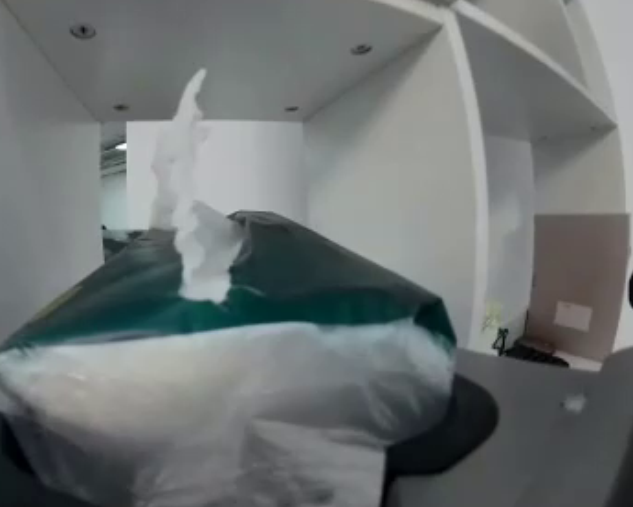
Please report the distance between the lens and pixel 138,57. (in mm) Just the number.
127

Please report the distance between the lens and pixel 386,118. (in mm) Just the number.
211

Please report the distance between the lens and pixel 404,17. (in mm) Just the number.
137

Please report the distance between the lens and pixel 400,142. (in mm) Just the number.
206

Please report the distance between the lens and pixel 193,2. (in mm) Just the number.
94

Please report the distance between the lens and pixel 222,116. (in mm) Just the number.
277

